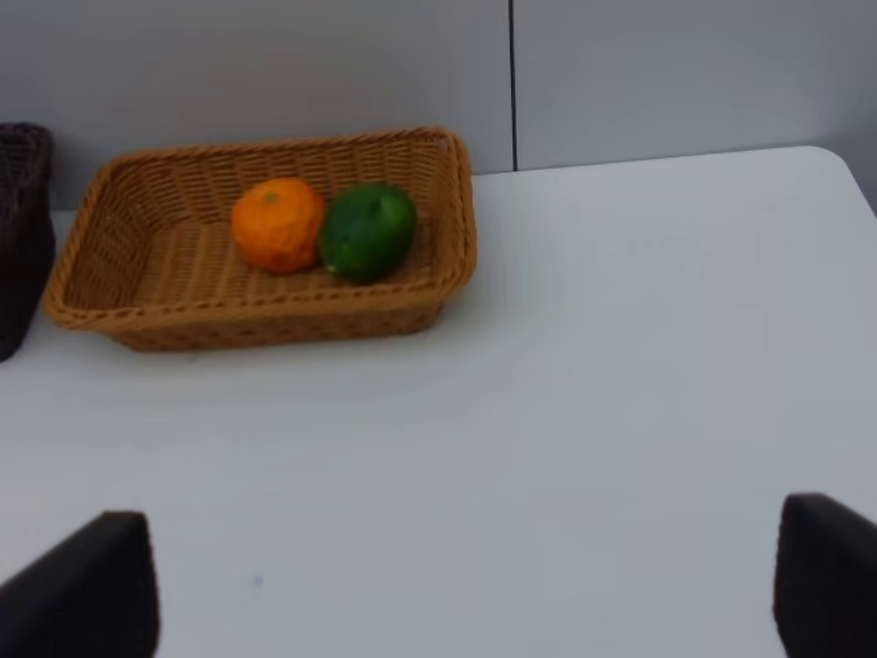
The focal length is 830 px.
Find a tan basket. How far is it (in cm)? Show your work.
Location: (261, 322)
Opposite edges: (58, 260), (474, 226)
Apparent size = √((474 - 58)² + (260 - 226)²) = 417 px
Physical size ≈ 29.5 cm
Distance = focal length × physical size / apparent size = 830 × 29.5 / 417 = 58.7 cm
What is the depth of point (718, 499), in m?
0.492
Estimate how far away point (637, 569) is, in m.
0.466
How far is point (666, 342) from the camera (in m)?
0.578
